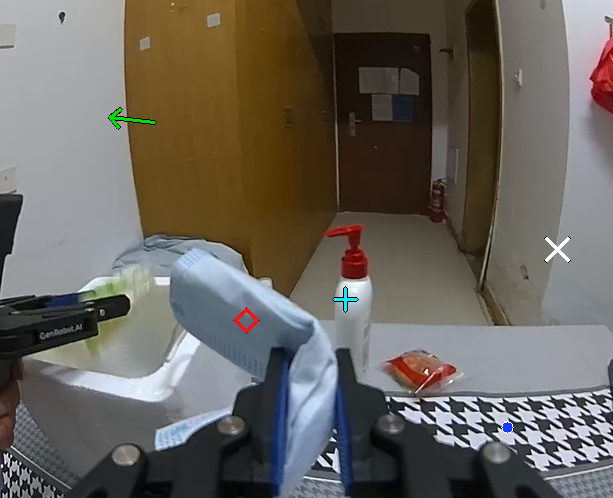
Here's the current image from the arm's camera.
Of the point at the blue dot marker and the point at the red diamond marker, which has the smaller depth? point at the red diamond marker
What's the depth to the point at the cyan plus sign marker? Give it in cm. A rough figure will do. 35
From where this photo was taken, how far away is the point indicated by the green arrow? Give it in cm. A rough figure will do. 130
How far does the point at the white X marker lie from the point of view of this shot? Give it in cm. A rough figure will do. 108
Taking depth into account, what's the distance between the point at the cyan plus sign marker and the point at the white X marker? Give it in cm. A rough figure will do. 119
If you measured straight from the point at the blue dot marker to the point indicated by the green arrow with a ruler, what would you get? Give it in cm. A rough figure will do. 169
